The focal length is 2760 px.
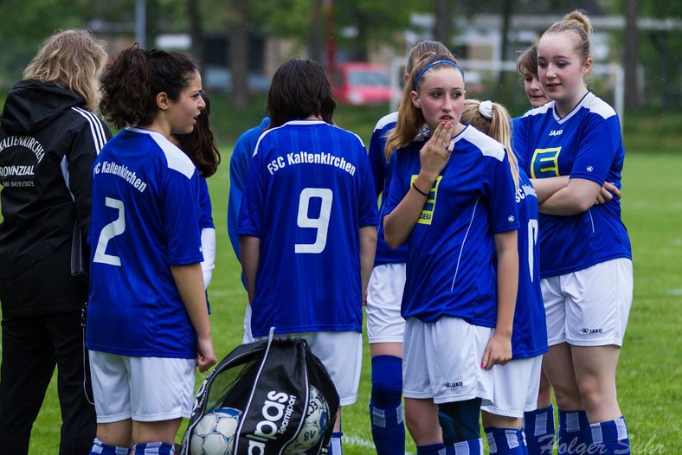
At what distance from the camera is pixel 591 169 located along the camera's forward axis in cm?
1059

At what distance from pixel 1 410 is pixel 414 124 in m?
2.24

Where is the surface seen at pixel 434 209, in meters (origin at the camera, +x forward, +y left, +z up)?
(9.96, -0.34, 0.06)

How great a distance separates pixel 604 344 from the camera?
1074 centimetres

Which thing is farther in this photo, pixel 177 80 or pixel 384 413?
pixel 384 413

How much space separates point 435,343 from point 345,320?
0.35 meters

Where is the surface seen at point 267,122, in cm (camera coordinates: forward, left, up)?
(1111, 29, 42)

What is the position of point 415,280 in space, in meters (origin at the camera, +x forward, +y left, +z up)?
(10.06, -0.27, -0.19)

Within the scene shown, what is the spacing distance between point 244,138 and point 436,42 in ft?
3.43

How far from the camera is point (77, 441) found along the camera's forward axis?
10.8m

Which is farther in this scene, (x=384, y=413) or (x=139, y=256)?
(x=384, y=413)

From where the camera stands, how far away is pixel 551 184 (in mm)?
10742

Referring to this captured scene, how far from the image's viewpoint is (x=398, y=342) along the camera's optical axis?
12.6 m

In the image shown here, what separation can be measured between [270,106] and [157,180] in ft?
2.74

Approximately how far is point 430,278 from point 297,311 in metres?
0.50

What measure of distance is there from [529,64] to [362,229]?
2813 mm

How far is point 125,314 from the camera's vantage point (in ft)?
31.1

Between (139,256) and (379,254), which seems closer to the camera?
(139,256)

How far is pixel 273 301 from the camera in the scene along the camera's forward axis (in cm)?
996

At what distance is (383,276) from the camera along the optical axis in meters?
12.8

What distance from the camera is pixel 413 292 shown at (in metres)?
10.1
